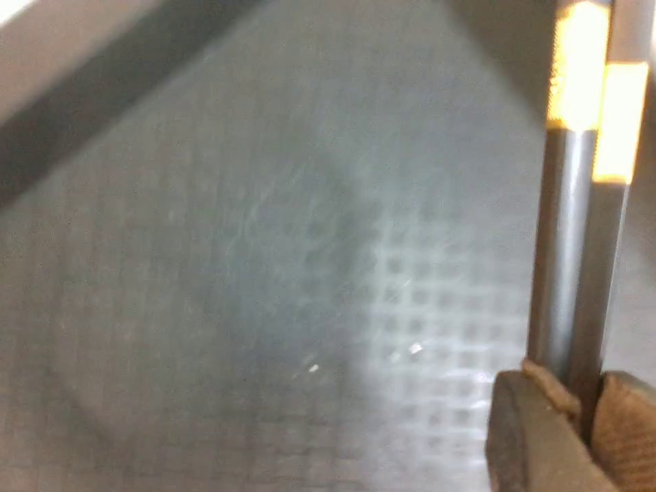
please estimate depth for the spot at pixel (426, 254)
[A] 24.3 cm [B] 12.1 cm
A
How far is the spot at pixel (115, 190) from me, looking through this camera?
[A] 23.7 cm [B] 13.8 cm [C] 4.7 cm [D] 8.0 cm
A
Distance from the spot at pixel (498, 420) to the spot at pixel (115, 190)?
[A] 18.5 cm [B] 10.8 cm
A
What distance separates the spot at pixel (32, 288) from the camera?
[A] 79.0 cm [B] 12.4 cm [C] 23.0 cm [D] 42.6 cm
C
